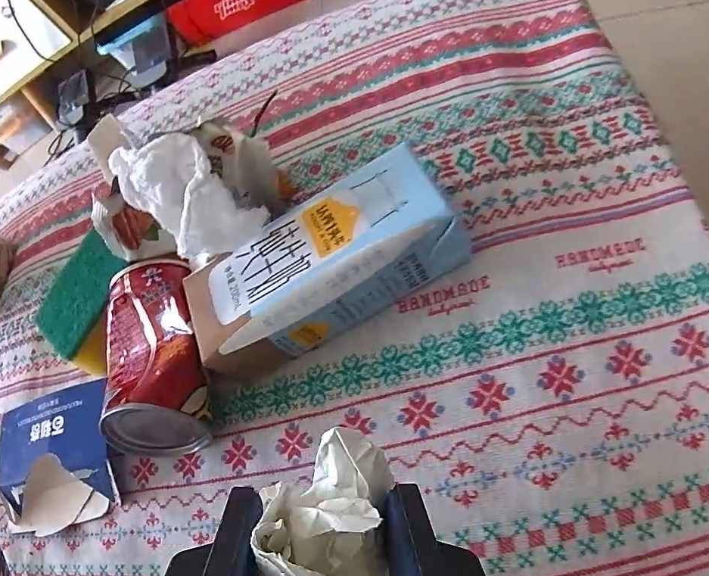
Any idea how far the spot at <561, 186> is from the spot at <557, 235>?
A: 1.1 in
B: 5.2 in
C: 2.4 in
A
Let me check the distance from the spot at <296, 544> to the spot at <419, 316>.
A: 4.4 in
B: 6.2 in
B
Report the depth value at the spot at <585, 238>.
A: 17.8 in
B: 9.0 in
B
